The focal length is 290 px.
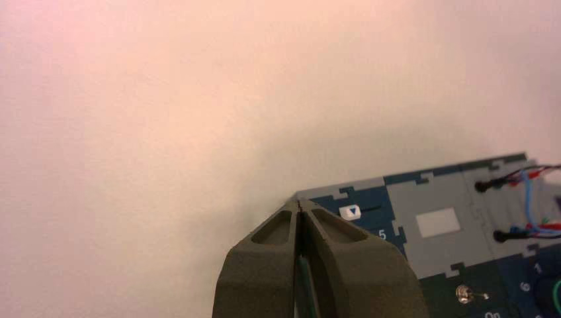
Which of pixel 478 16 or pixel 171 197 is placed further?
pixel 478 16

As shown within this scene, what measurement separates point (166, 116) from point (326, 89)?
23.3 centimetres

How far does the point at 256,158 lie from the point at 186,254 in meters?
0.148

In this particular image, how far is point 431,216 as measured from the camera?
30.6 centimetres

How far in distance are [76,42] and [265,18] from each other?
0.906 ft

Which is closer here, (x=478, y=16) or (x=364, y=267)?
(x=364, y=267)

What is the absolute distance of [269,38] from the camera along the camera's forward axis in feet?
1.462

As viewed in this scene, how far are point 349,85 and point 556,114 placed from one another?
36.8 cm

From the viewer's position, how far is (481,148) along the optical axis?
0.443 m

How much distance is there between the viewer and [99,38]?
40.5 cm

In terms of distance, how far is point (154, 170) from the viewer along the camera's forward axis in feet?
1.186

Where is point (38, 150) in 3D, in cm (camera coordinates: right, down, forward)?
(-29.6, -1.3, 34.9)

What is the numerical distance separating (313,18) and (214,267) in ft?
1.337

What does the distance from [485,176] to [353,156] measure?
0.514 feet

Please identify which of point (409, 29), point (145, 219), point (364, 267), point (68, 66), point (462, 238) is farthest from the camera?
point (409, 29)

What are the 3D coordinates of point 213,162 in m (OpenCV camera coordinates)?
(-0.087, 0.002, 0.375)

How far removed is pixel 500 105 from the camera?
1.553 feet

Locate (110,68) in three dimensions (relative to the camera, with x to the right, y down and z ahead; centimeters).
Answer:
(-23.5, -12.9, 39.3)

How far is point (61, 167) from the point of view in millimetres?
347

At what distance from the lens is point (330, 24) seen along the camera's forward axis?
0.472 meters

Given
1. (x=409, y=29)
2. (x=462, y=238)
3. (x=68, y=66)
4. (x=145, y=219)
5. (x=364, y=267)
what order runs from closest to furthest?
(x=364, y=267) < (x=462, y=238) < (x=145, y=219) < (x=68, y=66) < (x=409, y=29)

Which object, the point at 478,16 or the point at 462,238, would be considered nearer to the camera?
the point at 462,238

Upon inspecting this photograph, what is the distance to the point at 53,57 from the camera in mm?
387
